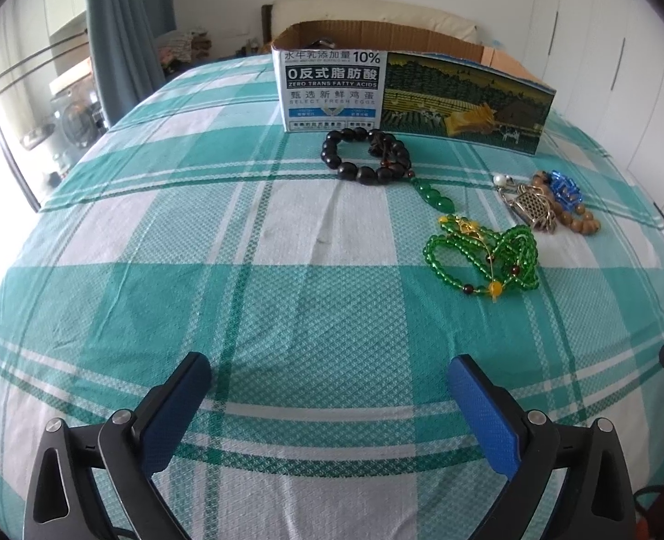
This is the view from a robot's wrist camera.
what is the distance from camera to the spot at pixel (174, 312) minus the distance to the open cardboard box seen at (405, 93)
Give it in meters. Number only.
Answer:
-0.079
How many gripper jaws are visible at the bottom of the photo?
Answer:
Two gripper jaws are visible.
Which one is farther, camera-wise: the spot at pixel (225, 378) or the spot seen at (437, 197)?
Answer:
spot seen at (437, 197)
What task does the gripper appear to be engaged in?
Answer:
The gripper appears to be about to handle beaded jewelry, possibly to place it in the box, although it is not holding anything yet.
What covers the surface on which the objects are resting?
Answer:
A teal and white plaid cloth
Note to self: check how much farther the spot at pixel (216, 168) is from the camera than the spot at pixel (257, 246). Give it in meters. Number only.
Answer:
0.049
